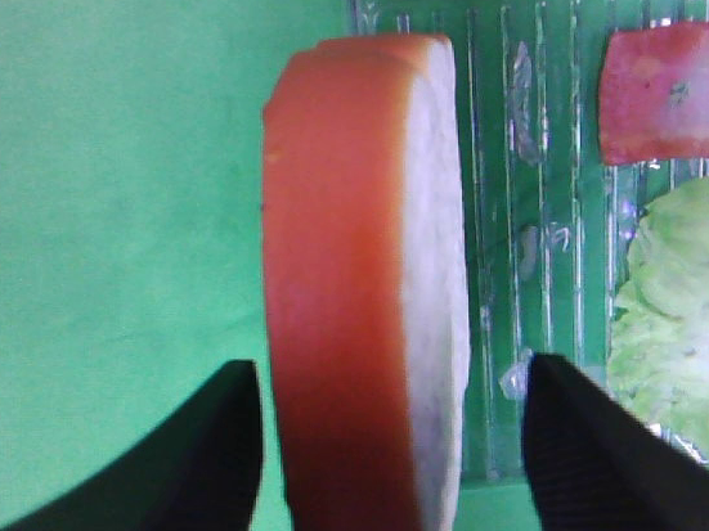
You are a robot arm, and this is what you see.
### End effector frame, image vertical: up or down toward the bacon strip?
Up, as the camera sees it.

### End effector frame, image vertical: up or down toward the slice?
Up, as the camera sees it.

### Looking at the image, is the bacon strip situated on the gripper's left or right?
Looks like right.

### lateral offset of the slice from the gripper fingers?
Around 3 millimeters left.

### Need depth of the slice from the camera.
About 77 millimeters.

